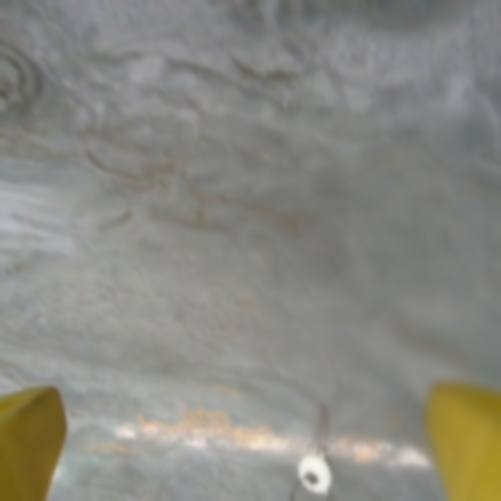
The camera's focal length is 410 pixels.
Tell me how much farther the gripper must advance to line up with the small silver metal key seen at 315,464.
approx. 6.6 cm
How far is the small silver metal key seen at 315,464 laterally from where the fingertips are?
right 3.6 cm
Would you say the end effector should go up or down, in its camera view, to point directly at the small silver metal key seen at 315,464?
down
